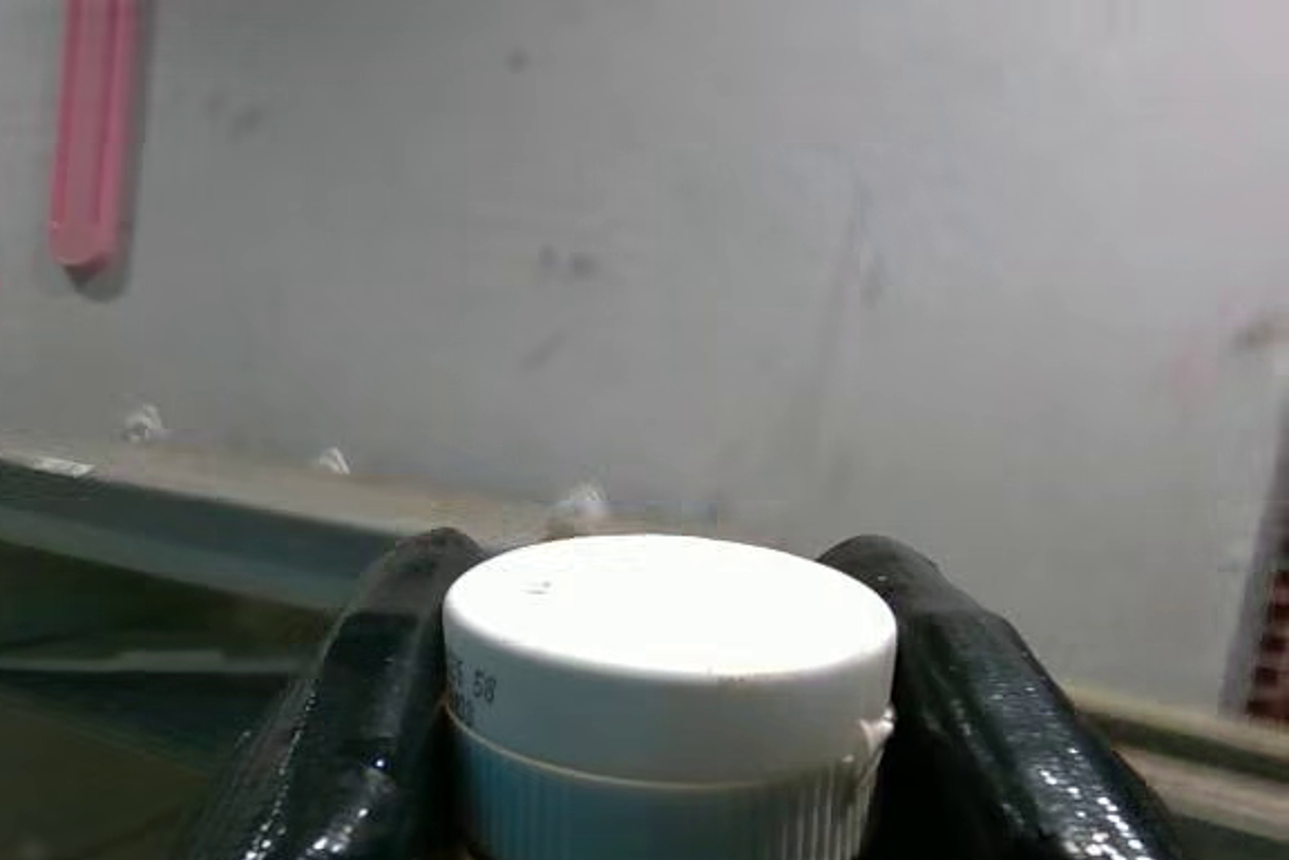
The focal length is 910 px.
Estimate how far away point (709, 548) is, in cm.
8.7
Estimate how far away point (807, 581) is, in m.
0.08
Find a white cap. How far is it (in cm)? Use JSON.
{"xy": [671, 698], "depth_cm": 6.0}
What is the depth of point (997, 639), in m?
0.07
